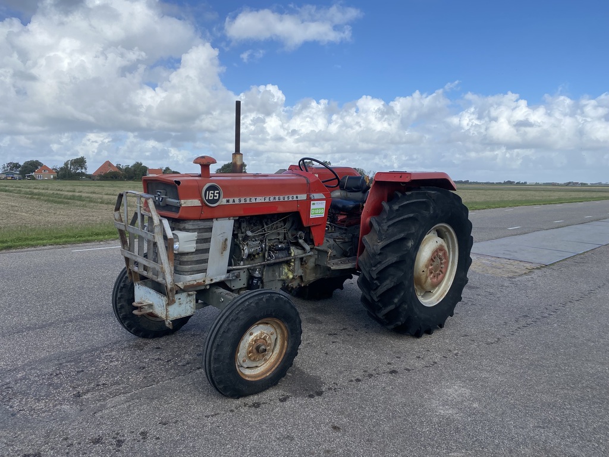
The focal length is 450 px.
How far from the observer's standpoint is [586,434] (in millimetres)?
2670

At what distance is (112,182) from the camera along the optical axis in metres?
54.8

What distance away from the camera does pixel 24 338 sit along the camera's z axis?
3.82 metres

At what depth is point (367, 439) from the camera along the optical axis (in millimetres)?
2555

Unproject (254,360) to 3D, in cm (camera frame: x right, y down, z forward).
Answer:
(-34, 89, 304)

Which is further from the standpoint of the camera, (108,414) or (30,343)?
(30,343)

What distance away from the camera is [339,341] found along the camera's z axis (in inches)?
157

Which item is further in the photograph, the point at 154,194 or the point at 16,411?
the point at 154,194

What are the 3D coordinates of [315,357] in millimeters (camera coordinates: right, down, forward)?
(89, 1042, 3635)

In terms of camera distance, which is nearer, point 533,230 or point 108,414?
point 108,414

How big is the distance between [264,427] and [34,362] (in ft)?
6.47

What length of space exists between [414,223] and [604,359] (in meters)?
1.93

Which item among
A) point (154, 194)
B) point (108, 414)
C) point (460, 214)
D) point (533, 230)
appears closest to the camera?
point (108, 414)

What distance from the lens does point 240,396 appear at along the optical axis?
2.95 metres

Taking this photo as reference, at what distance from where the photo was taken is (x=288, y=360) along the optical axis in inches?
125

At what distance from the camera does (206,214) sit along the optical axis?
3148 mm

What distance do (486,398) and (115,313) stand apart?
9.54 feet

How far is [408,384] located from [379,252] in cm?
109

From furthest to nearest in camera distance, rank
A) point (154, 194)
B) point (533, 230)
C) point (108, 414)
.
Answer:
1. point (533, 230)
2. point (154, 194)
3. point (108, 414)

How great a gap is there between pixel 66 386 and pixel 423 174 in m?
3.39

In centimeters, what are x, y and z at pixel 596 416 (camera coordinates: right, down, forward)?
(187, 120, 288)

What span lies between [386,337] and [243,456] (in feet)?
6.83

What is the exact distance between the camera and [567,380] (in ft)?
11.0
